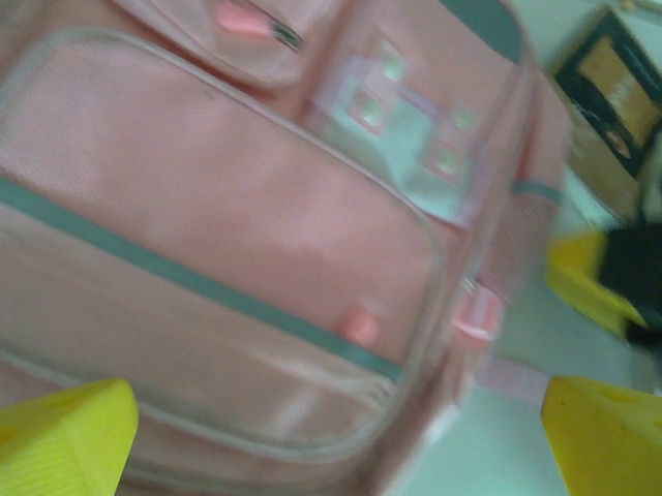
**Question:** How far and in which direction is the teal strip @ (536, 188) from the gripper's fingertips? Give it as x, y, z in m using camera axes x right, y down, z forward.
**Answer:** [0.145, -0.077, 0.196]

